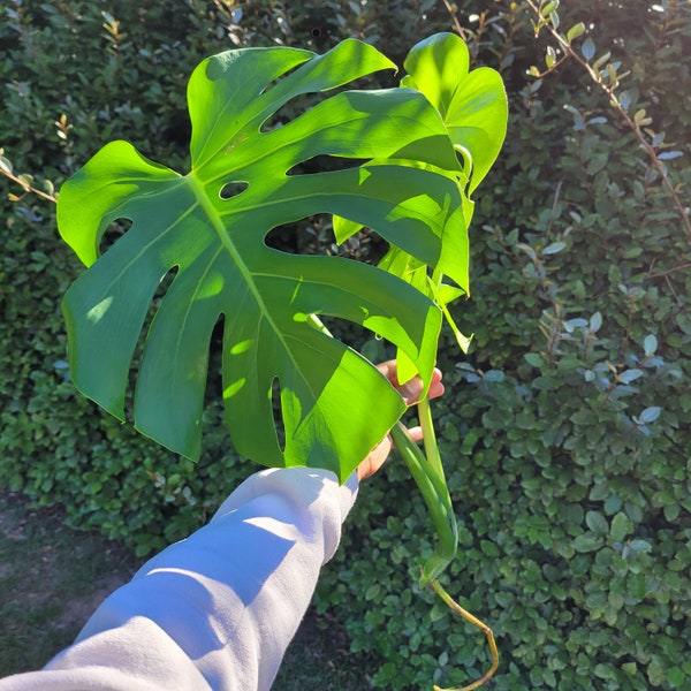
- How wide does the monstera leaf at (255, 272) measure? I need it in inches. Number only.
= 16.1
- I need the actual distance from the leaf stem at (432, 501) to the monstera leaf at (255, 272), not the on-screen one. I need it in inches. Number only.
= 12.0
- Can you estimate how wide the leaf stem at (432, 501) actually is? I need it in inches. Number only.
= 1.0
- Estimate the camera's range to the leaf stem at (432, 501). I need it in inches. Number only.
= 40.1
